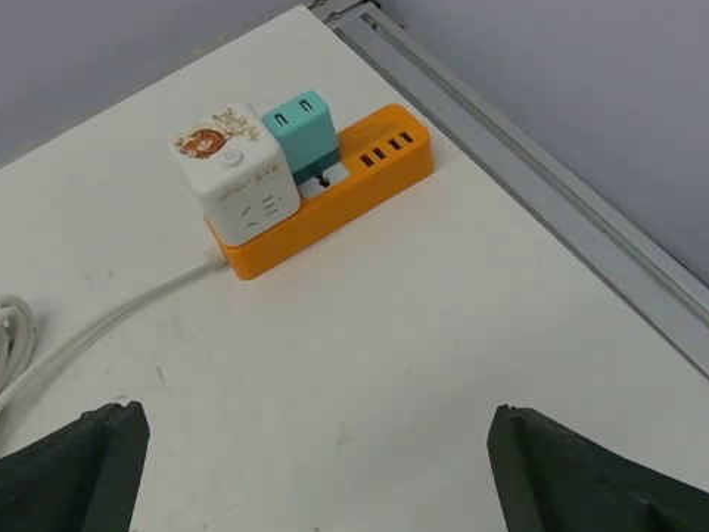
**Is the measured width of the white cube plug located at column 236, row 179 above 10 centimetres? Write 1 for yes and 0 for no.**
0

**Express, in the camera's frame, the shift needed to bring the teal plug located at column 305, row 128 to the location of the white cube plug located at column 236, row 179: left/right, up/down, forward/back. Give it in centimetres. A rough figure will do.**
left 4, then down 4, then back 3

